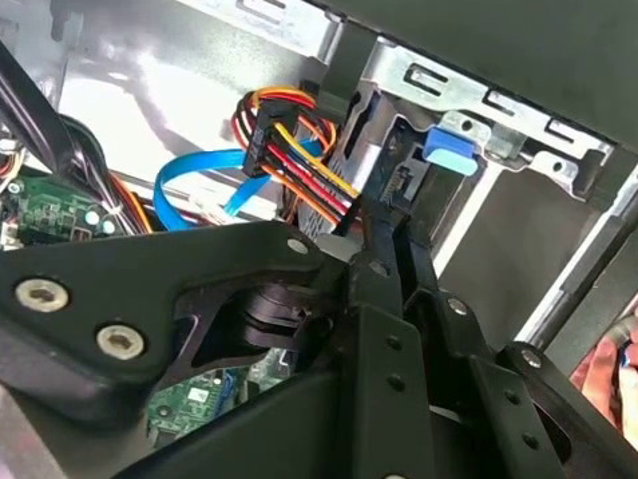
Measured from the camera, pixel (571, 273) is 18.2 centimeters away.
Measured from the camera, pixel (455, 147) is 16.6 centimeters away.
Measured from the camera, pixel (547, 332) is 18.9 centimeters away.
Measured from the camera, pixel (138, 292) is 7.9 centimeters away.
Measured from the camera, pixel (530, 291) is 20.6 centimeters away.
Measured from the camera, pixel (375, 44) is 14.1 centimeters away.
